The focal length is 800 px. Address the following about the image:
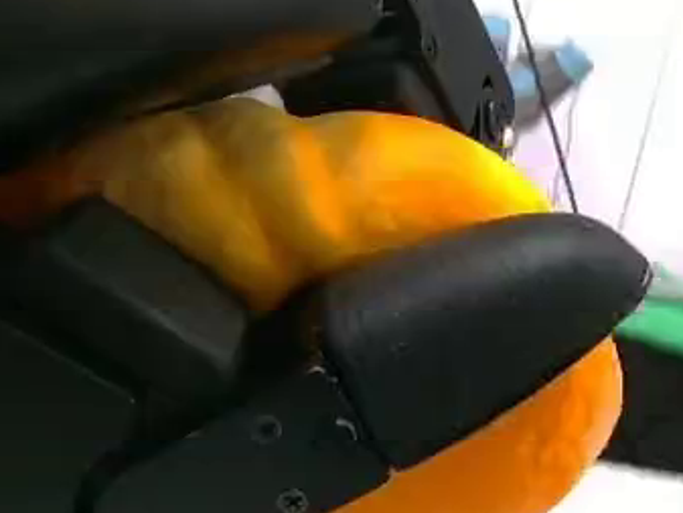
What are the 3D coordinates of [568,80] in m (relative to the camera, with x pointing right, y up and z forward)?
(0.385, 0.301, 1.330)

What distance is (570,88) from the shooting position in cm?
134.1

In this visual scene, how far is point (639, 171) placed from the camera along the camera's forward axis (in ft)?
6.04

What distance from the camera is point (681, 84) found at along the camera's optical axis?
1848mm

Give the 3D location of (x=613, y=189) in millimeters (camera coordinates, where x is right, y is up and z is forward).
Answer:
(632, 157, 1822)

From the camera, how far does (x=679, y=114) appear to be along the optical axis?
1856 millimetres

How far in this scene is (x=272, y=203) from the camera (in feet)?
0.30

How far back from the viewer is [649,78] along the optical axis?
5.994 feet

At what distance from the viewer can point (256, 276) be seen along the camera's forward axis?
93 mm

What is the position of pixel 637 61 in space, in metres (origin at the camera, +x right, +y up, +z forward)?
(0.690, 0.457, 1.814)

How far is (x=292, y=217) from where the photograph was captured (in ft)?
0.30

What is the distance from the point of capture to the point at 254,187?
0.09 metres
